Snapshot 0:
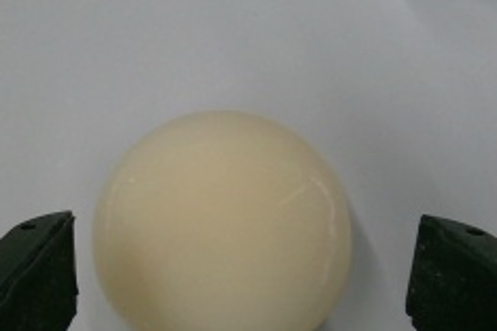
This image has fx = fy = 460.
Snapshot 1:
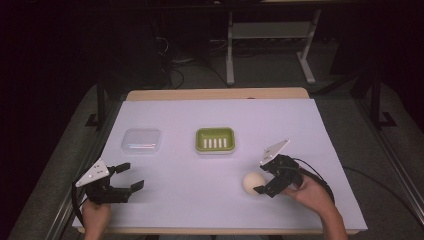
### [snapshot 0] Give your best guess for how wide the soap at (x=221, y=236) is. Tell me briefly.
Best guess: 6.5 centimetres.

